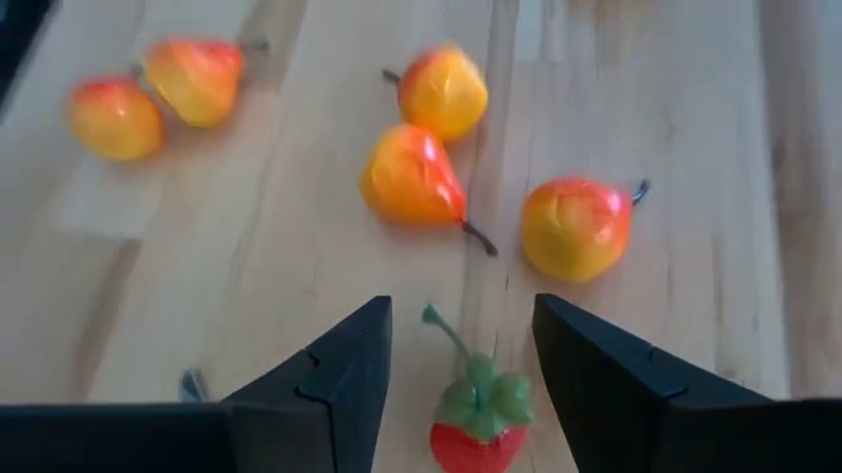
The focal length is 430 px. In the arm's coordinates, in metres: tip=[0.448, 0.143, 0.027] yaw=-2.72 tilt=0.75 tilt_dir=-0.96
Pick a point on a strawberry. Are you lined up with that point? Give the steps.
Strawberry: at (476, 423)
Where the gripper would land, going straight down: (478, 327)
Gap right in the picture ≈ 0.001 m
Gap up in the picture ≈ -0.028 m
Picture right, in the arm's axes = (cos(yaw), sin(yaw)) = (cos(-2.72), sin(-2.72)) = (-0.912, -0.409)
Picture up, in the arm's axes = (-sin(yaw), cos(yaw)) = (0.409, -0.912)
Move = gap right * picture right + gap up * picture up = 0.001 * (-0.912, -0.409) + (-0.028) * (0.409, -0.912) = (-0.012, 0.025) m
Goal = tip + move = (0.448, 0.143) + (-0.012, 0.025) = (0.436, 0.168) m
Length of the move = sqrt((-0.012)^2 + 0.025^2) = 0.028 m
Lined up (within 0.02 m)? 0.028 >= 0.02, so no
